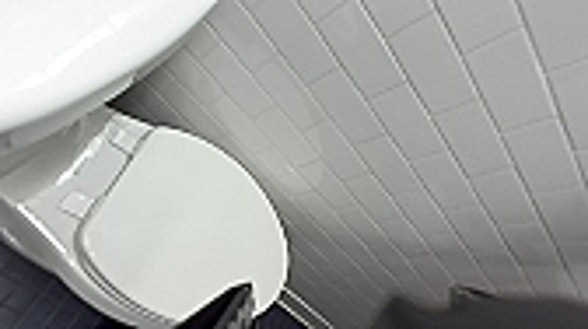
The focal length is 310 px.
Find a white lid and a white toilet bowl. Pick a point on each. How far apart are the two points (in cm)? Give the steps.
White lid: at (183, 236), depth ≈ 61.6 cm
White toilet bowl: at (138, 215), depth ≈ 56.6 cm
Gap across the image ≈ 8.1 cm
Depth gap = 61.6 - 56.6 = 5.0 cm
Total distance = √(gap across the image² + depth gap²) = √(8.1² + 5.0²) = 9.5 cm
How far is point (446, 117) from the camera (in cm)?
47.8
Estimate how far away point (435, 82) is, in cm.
44.5
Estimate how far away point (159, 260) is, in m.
0.571
